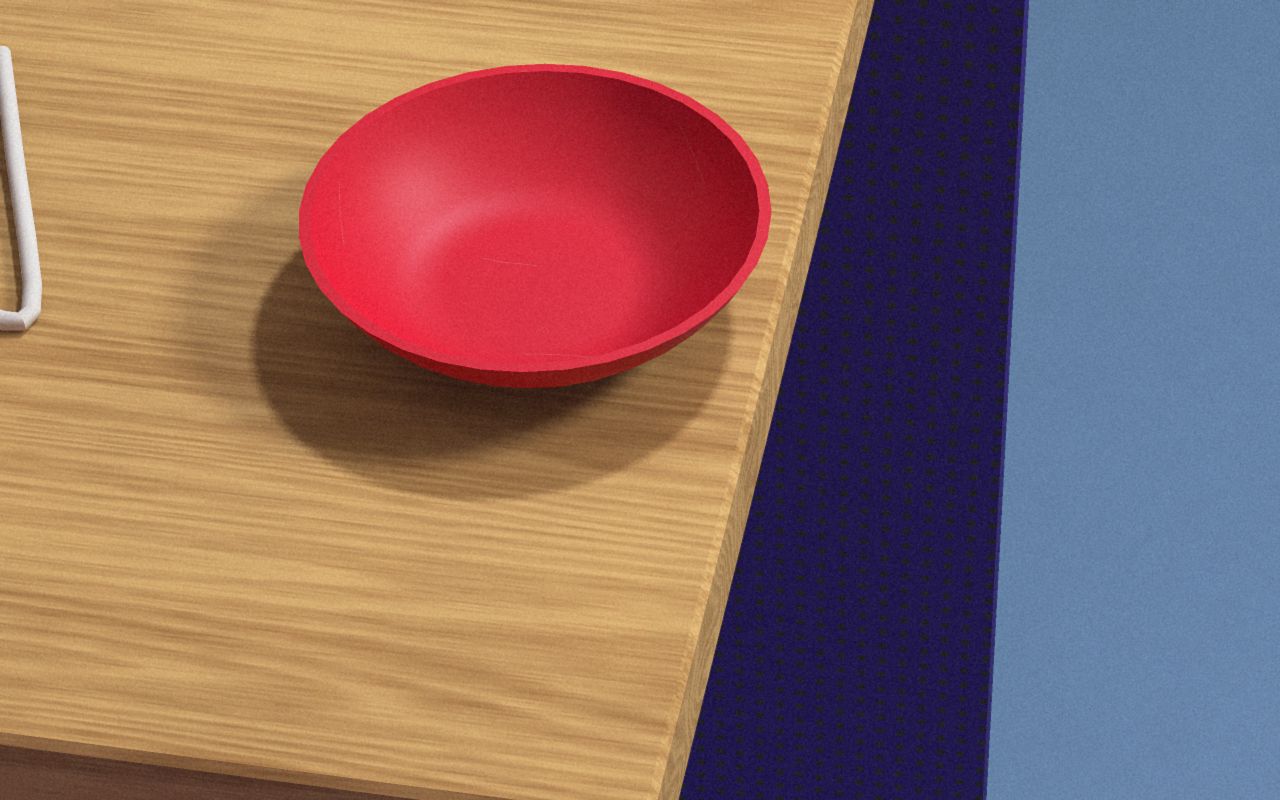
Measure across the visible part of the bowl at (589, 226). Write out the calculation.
True size ≈ 11.6 cm
Edge pixels: (299, 226), (769, 226)
Apparent size = 769 - 299 = 470 px
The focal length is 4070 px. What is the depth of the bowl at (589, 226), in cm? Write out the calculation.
Distance = focal length * true size / apparent size = 4070 * 11.6 / 470 = 100.5 cm
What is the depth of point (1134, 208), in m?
2.322
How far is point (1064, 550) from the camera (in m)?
2.124
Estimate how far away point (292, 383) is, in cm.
100.7
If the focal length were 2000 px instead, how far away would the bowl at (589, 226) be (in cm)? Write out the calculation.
Distance = focal length * true size / apparent size = 2000 * 11.6 / 470 = 49.4 cm
